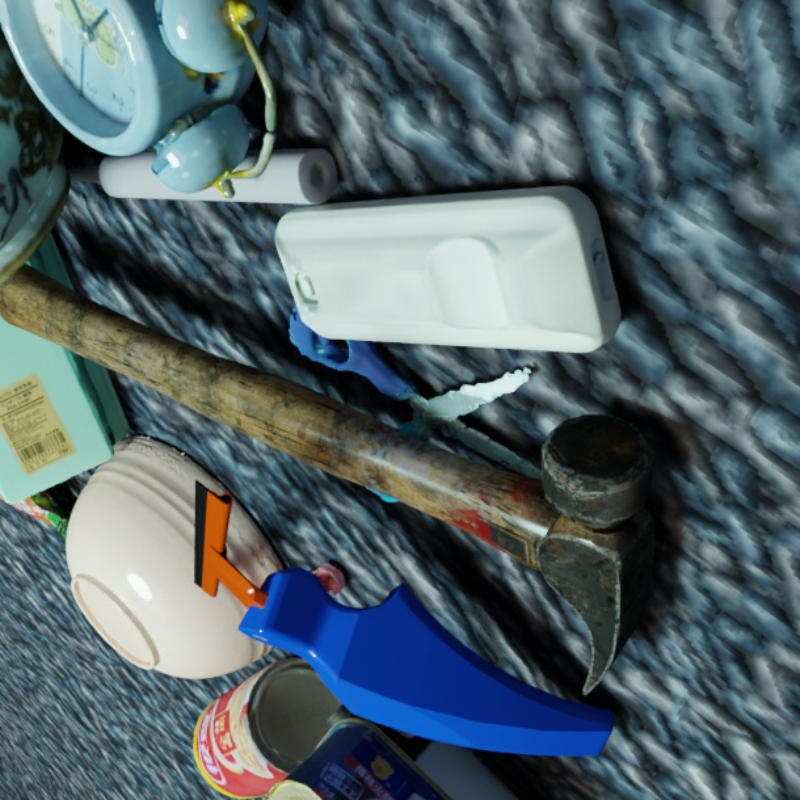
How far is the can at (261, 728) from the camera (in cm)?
71.0
